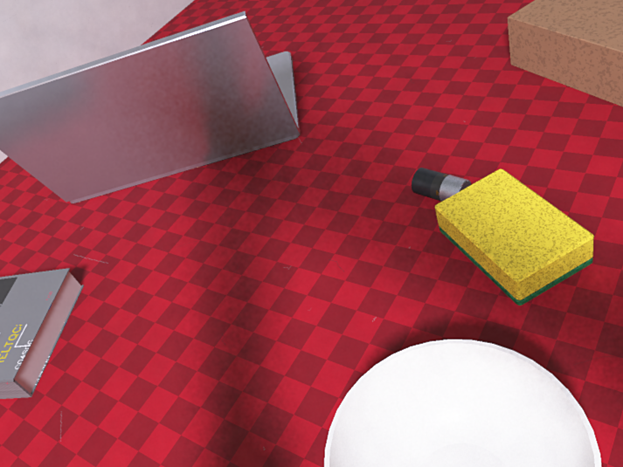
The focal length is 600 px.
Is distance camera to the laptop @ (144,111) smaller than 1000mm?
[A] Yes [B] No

A

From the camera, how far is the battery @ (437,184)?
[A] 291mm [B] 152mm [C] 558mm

C

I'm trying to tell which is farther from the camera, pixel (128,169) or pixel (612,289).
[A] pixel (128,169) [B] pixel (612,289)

A

